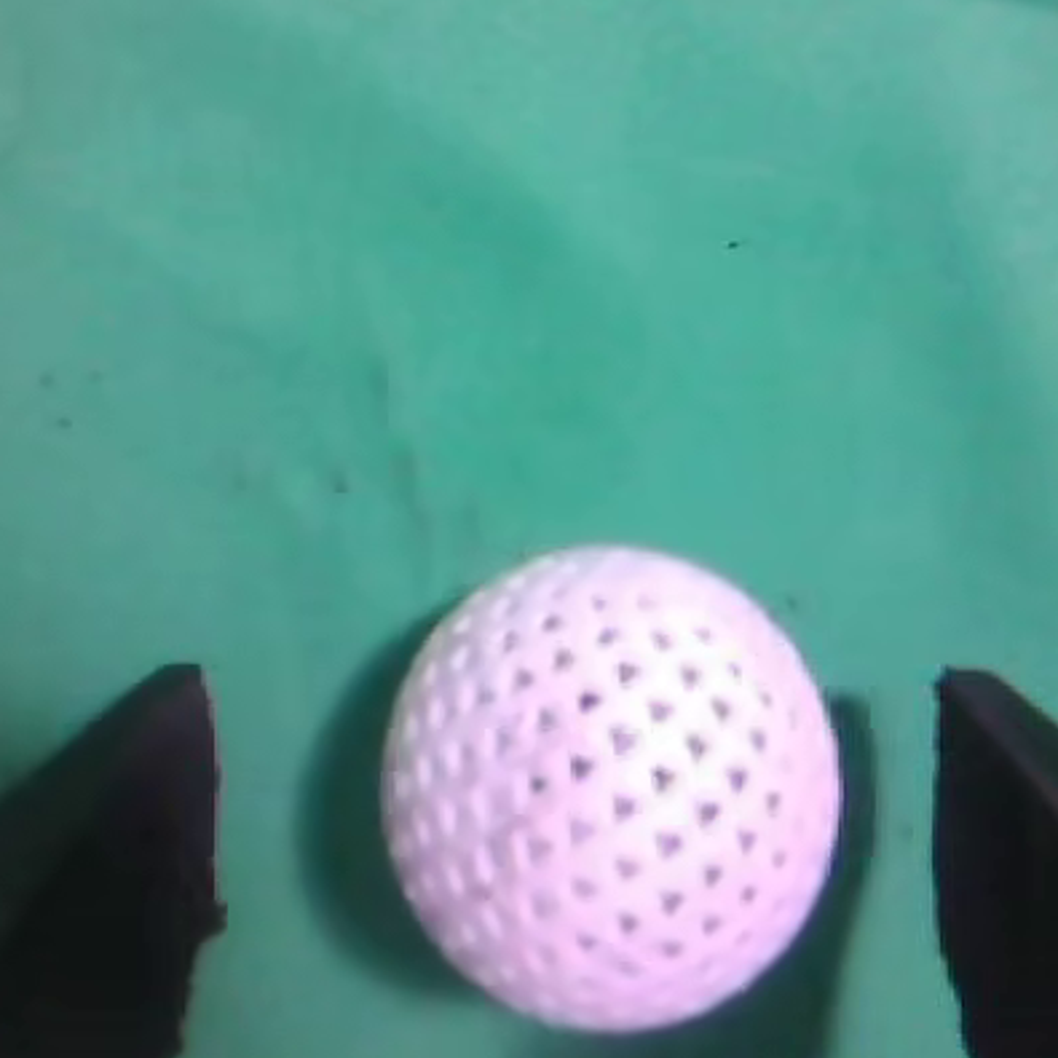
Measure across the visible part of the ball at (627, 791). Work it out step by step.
True span ≈ 4.0 cm
Edges: (383, 751), (835, 826)
Span in pixels = √((835 − 383)² + (826 − 751)²) = 458 px
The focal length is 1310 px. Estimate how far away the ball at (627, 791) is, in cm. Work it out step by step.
Depth = focal length × true span / span in pixels = 1310 × 4.0 / 458 = 11.4 cm
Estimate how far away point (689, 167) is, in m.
0.137
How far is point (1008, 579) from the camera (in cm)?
14.4
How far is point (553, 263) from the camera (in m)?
0.137
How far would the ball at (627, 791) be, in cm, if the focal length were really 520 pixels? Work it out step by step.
Depth = focal length × true span / span in pixels = 520 × 4.0 / 458 = 4.5 cm
